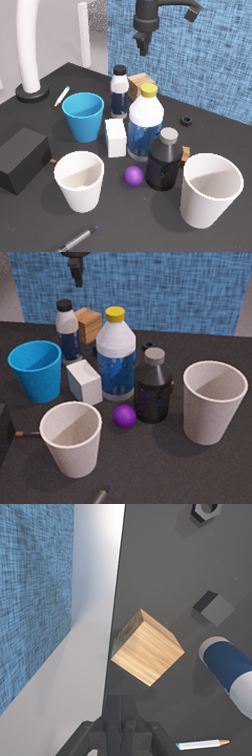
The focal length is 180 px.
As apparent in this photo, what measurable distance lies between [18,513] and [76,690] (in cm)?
101.5

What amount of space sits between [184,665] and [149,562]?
0.494ft

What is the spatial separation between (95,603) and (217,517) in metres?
0.825

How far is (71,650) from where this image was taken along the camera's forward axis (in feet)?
3.543

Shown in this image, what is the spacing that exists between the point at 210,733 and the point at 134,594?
0.878 feet

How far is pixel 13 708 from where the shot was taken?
1.240 meters

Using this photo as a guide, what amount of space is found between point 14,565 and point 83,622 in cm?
59.7

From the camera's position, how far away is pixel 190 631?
0.246m

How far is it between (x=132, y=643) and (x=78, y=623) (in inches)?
34.54

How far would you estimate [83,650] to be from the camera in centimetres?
108.0

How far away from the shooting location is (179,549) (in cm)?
21.1

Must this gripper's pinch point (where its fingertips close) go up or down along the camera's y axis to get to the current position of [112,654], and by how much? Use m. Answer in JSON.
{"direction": "up", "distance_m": 0.029}

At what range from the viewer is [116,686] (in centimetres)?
27.8

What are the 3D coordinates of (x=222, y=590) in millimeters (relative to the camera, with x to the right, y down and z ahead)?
(118, -48, 227)

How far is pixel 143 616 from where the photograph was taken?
196mm

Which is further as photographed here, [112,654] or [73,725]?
[73,725]

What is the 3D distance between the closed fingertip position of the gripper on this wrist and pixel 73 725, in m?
1.363

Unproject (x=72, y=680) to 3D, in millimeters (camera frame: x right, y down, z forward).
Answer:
(-346, 326, 1156)

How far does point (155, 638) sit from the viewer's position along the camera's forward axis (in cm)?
18.9

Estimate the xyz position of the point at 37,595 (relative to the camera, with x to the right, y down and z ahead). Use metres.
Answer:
(-0.283, -0.112, 0.576)

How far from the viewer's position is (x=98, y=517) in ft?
2.757
